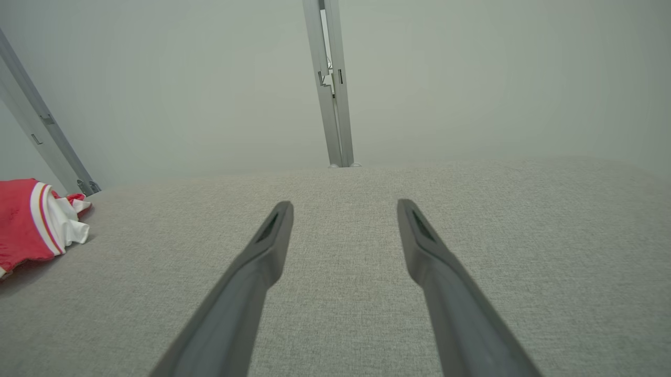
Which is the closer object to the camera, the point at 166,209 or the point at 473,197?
the point at 473,197

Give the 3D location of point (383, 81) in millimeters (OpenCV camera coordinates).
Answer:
(123, -267, 652)

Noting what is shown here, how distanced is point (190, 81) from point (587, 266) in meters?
0.90

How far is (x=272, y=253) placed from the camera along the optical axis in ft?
0.27

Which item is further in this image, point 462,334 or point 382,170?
point 382,170

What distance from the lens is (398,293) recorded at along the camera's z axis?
225mm

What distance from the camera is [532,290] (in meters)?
0.21

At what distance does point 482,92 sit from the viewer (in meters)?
0.63

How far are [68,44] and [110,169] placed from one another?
43.2 cm

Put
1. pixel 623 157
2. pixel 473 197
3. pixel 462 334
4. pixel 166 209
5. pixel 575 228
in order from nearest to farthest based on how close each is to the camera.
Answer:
1. pixel 462 334
2. pixel 575 228
3. pixel 473 197
4. pixel 166 209
5. pixel 623 157

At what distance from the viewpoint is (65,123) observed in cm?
87.8

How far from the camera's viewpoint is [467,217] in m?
0.30

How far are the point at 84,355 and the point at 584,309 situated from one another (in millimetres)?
420

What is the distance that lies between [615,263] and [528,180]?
0.16 metres

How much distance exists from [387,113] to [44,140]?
3.738 ft

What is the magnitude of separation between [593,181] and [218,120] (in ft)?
2.79

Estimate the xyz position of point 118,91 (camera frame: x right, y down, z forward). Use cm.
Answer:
(-67.3, -29.9, 78.5)

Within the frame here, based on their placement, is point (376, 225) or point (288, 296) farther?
point (376, 225)

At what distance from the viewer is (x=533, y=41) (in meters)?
0.56

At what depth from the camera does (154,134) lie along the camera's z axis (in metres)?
0.84

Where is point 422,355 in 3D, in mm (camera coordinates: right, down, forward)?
(62, 120, 183)

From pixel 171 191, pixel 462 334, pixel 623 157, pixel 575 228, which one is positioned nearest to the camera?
pixel 462 334

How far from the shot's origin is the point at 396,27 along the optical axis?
1.938ft
